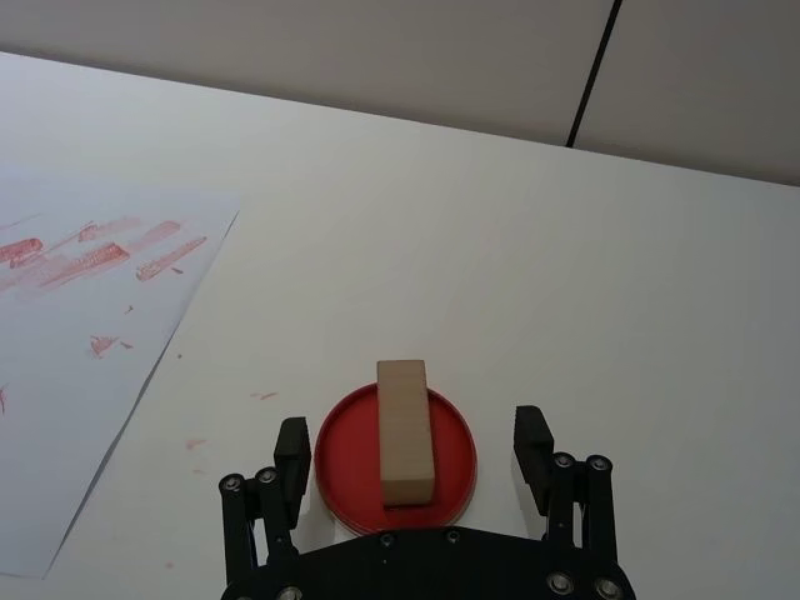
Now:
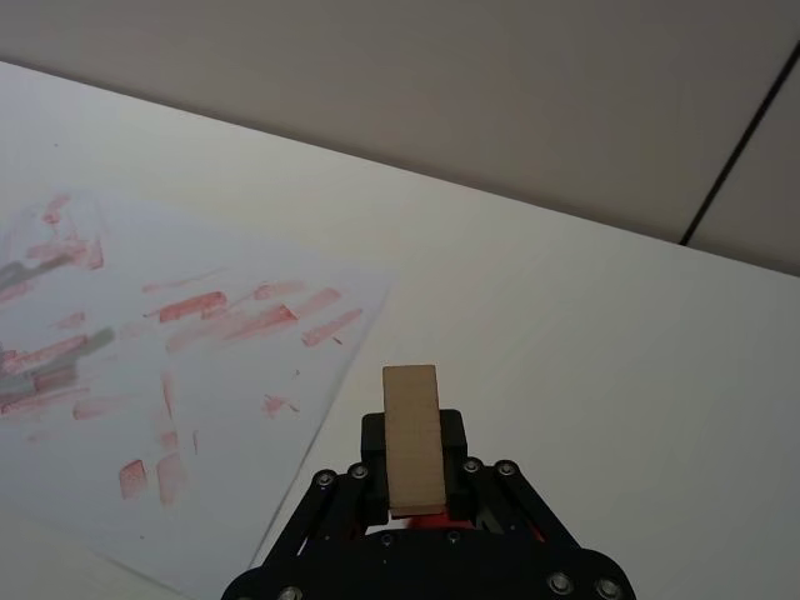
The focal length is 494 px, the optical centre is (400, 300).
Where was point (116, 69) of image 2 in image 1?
out of view
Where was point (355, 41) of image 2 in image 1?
out of view
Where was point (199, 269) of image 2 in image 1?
[4, 216]
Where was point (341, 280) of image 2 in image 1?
[181, 211]
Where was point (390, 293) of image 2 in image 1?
[237, 218]
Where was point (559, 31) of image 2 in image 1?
out of view
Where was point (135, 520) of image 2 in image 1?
out of view
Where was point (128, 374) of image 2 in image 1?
out of view
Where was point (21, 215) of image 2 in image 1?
out of view
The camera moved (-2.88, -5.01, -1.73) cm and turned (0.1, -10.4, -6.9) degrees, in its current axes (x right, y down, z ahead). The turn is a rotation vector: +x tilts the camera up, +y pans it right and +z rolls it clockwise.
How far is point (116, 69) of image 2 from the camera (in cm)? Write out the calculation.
Match in image 1: out of view, so can't triangulate
Estimated depth ≈ 47.3 cm
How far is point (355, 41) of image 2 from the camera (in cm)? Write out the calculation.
Match in image 1: out of view, so can't triangulate
Estimated depth ≈ 34.3 cm
